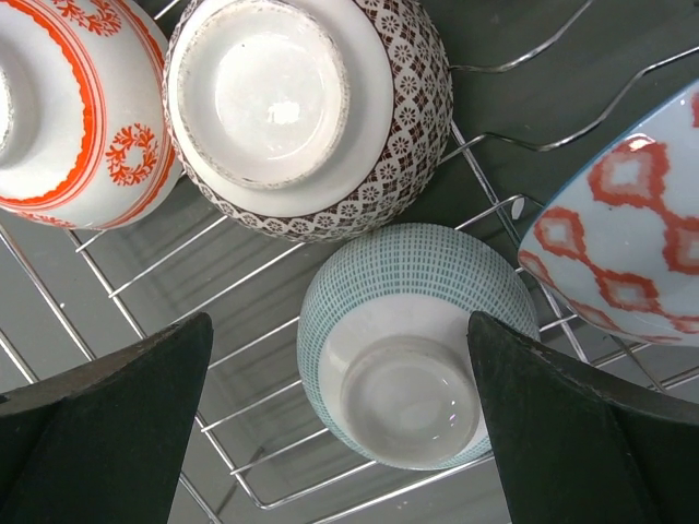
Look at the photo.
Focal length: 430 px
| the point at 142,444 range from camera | 101 mm |
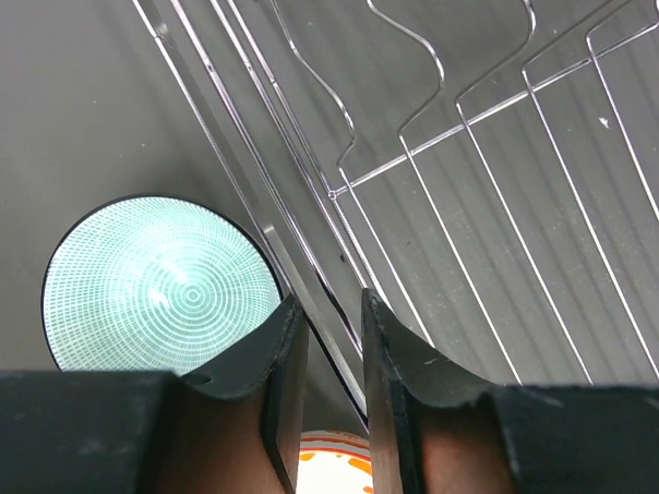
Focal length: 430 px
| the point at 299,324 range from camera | 109 mm |
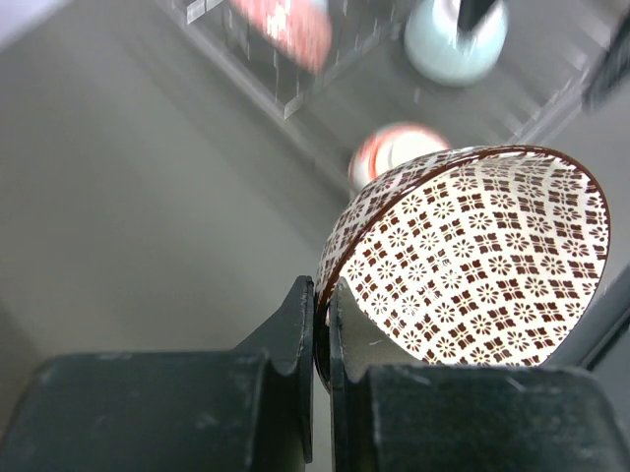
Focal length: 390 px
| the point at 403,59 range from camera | 478 mm |
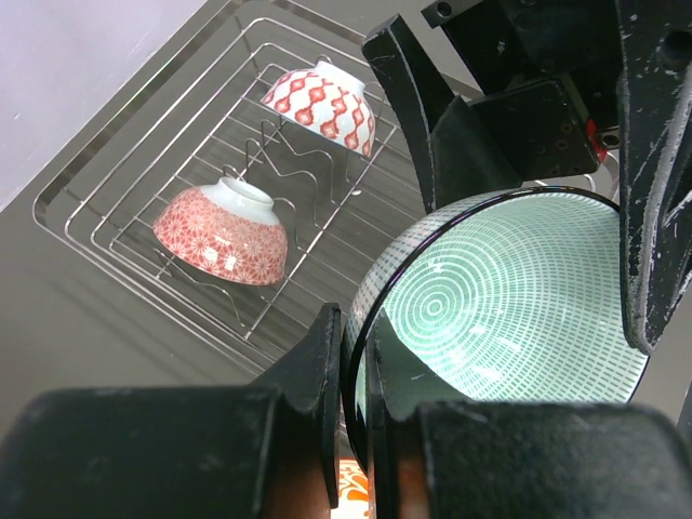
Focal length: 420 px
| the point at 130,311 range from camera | 420 mm |
